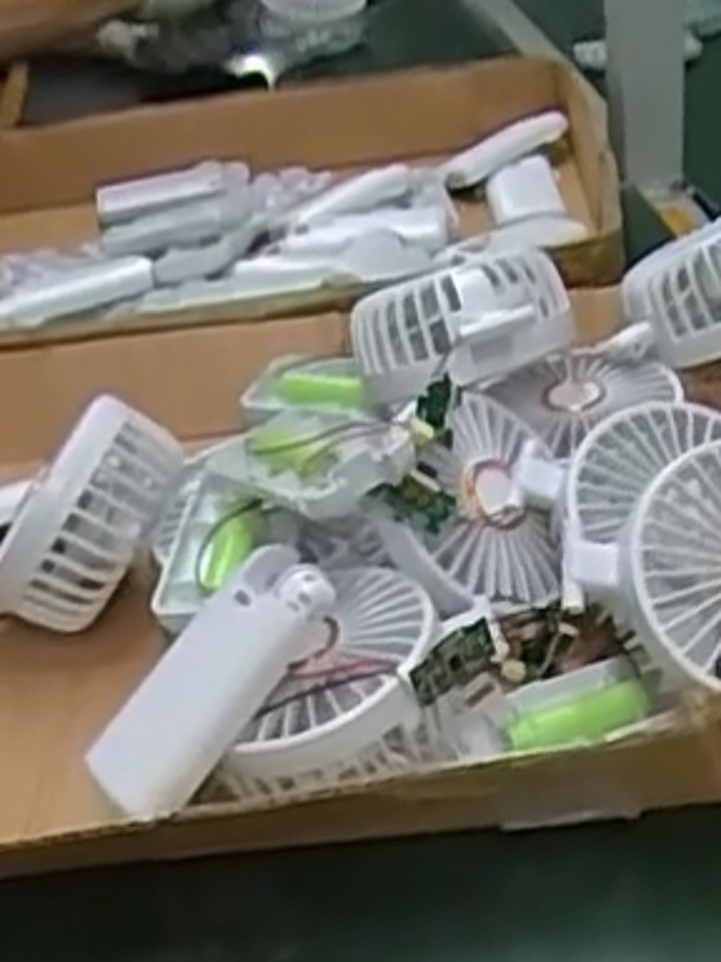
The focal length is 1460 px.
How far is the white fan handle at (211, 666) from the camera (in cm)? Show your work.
Opposite edges: (305, 563), (114, 806)
Actual size ≈ 9.5 cm
Size in pixels = sqrt((305 - 114)^2 + (806 - 563)^2) = 309 px
Depth = focal length * actual size / size in pixels = 1460 * 9.5 / 309 = 44.9 cm
